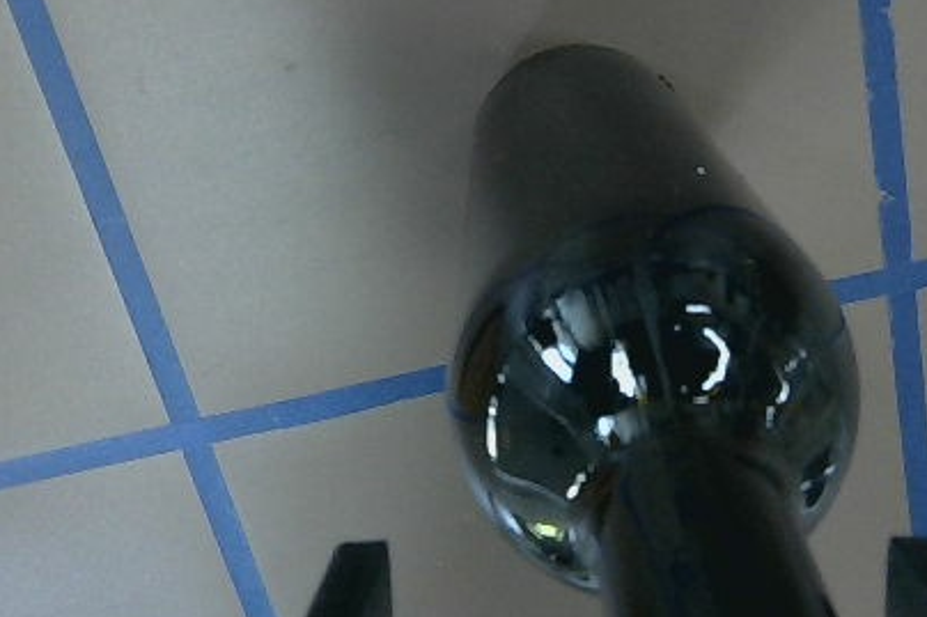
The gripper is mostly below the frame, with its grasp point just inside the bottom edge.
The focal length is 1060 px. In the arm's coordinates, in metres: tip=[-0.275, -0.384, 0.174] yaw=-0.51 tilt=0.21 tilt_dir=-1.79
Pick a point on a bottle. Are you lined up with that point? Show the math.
Bottle: pixel (650, 388)
Spot straight below the gripper: (558, 209)
Gap right in the image ≈ 0.004 m
Gap up in the image ≈ 0.026 m (as if seen from straight overhead; perspective puts the point's pixel below the landing spot)
Image right, in the arm's axes = (cos(yaw), sin(yaw)) = (cos(-0.51), sin(-0.51)) = (0.873, -0.488)
Image up, in the arm's axes = (-sin(yaw), cos(yaw)) = (0.488, 0.873)
Move = gap right × image right + gap up × image up = 0.004 × (0.873, -0.488) + 0.026 × (0.488, 0.873) = (0.016, 0.021) m
New position = tip + move = (-0.275, -0.384) + (0.016, 0.021) = (-0.259, -0.363) m
Length of the move = √(0.016² + 0.021²) = 0.026 m
Lined up (within 0.02 m)? 0.026 ≥ 0.02, so no
